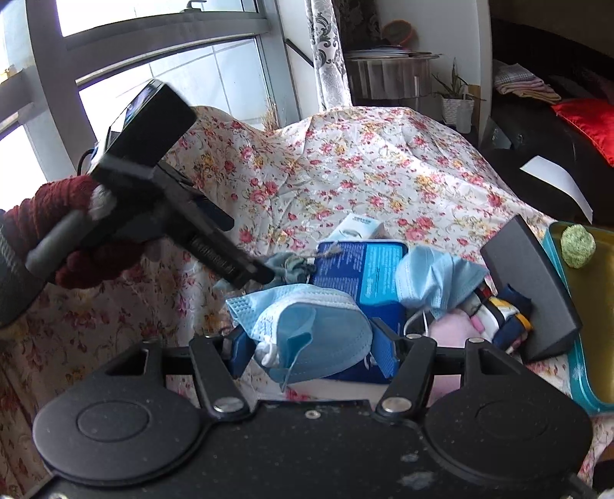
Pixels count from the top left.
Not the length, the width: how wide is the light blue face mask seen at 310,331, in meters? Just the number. 0.045
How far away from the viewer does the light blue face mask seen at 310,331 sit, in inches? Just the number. 4.3
